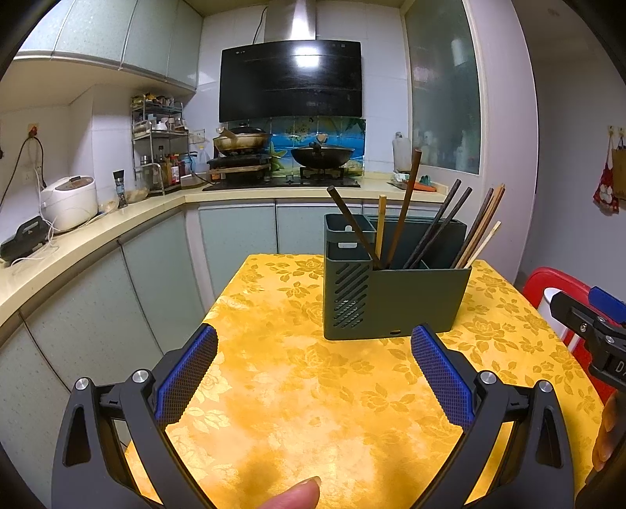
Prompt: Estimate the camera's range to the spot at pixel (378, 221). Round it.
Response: 25 cm

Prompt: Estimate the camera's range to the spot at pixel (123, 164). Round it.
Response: 89 cm

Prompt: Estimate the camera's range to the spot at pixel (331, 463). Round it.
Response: 16 cm

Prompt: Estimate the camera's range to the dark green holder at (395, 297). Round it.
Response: 30 cm

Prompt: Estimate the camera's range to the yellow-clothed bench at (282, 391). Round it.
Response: 25 cm

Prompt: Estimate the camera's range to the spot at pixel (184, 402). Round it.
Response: 7 cm

